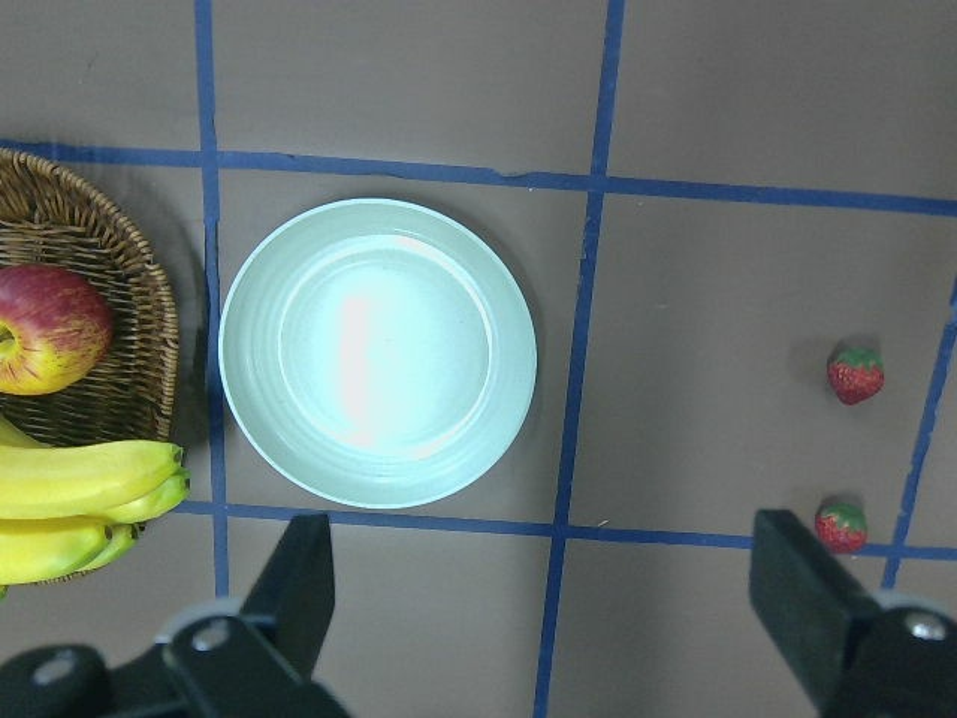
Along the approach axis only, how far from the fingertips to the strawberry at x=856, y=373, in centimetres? 27.7 centimetres.
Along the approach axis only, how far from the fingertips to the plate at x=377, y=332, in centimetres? 29.1 centimetres.
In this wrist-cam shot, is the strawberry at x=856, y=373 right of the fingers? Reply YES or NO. YES.
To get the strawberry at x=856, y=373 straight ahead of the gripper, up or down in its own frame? Down.
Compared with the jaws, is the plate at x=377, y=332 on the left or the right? Left.
